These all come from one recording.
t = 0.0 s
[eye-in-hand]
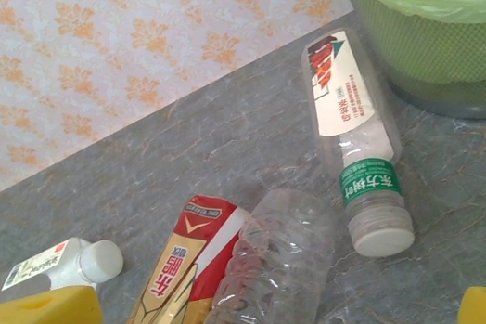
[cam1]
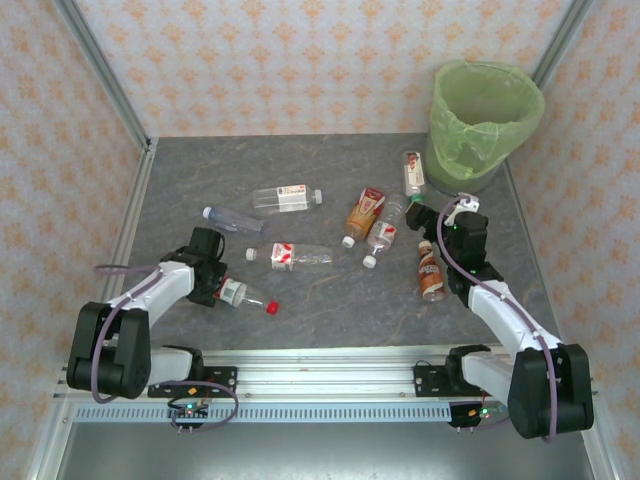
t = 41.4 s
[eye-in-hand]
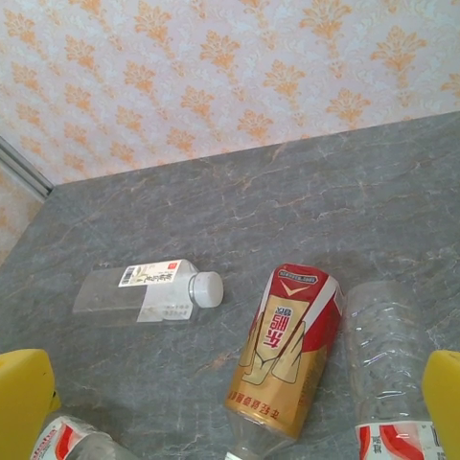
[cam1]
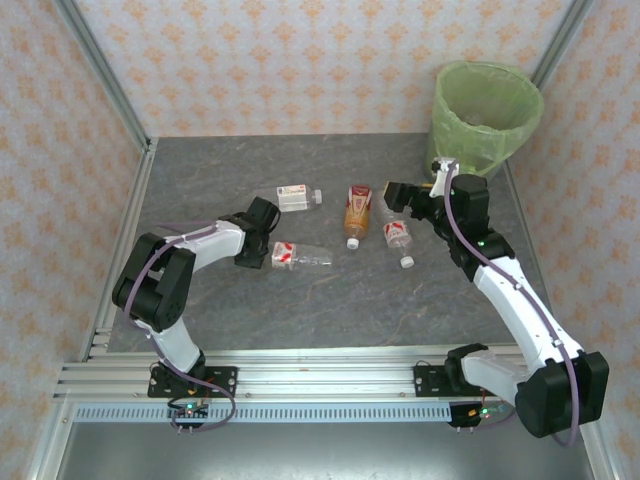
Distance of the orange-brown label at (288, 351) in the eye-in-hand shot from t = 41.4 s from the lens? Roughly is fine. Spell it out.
Three hundred four millimetres
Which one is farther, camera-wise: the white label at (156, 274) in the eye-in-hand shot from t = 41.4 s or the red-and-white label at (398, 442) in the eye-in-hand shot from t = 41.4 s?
The white label
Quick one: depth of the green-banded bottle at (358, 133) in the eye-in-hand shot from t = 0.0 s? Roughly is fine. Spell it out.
Two hundred fifty-nine millimetres
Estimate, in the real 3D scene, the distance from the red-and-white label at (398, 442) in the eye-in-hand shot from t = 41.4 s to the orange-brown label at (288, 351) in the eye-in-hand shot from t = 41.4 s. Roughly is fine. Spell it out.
Ninety-eight millimetres
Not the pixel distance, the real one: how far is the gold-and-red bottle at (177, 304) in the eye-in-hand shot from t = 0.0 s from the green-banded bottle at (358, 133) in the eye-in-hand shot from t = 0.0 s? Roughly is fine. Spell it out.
One hundred seventy-two millimetres
